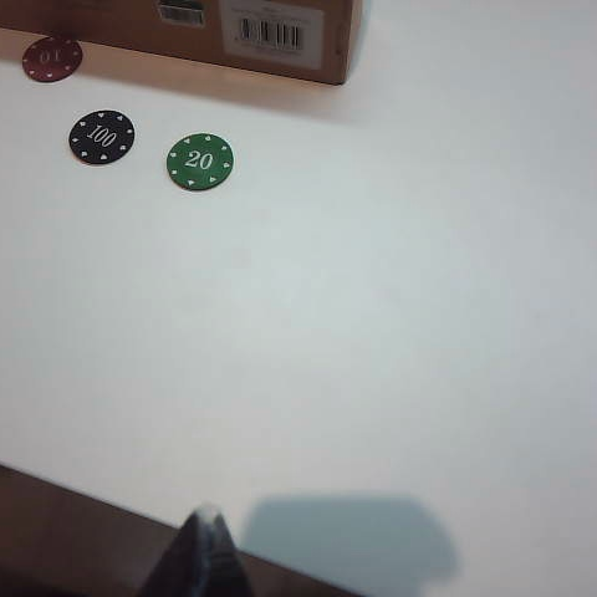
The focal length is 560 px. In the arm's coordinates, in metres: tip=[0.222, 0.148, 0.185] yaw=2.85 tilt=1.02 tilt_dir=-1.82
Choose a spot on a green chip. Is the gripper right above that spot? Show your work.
Green chip: at (200, 162)
Spot straight below the gripper: (265, 559)
Offset right in the image ≈ -0.039 m
Offset up in the image ≈ 0.206 m
Image right, in the arm's axes = (cos(yaw), sin(yaw)) = (cos(2.85), sin(2.85)) = (-0.958, 0.287)
Image up, in the arm's axes = (-sin(yaw), cos(yaw)) = (-0.287, -0.958)
Move = offset right × image right + offset up × image up = -0.039 × (-0.958, 0.287) + 0.206 × (-0.287, -0.958) = (-0.022, -0.209) m
Target = tip + move = (0.222, 0.148) + (-0.022, -0.209) = (0.200, -0.061) m
Length of the move = √((-0.022)² + (-0.209)²) = 0.210 m
Lined up (within 0.02 m)? 0.210 ≥ 0.02, so no
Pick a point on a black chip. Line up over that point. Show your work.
Black chip: at (102, 137)
Spot straight below the gripper: (265, 559)
Offset right in the image ≈ -0.099 m
Offset up in the image ≈ 0.225 m
Image right, in the arm's axes = (cos(yaw), sin(yaw)) = (cos(2.85), sin(2.85)) = (-0.958, 0.287)
Image up, in the arm's axes = (-sin(yaw), cos(yaw)) = (-0.287, -0.958)
Move = offset right × image right + offset up × image up = -0.099 × (-0.958, 0.287) + 0.225 × (-0.287, -0.958) = (0.030, -0.244) m
Target = tip + move = (0.222, 0.148) + (0.030, -0.244) = (0.252, -0.096) m
Length of the move = √(0.030² + (-0.244)²) = 0.246 m
Lined up already (within 0.02 m)? 0.246 ≥ 0.02, so no
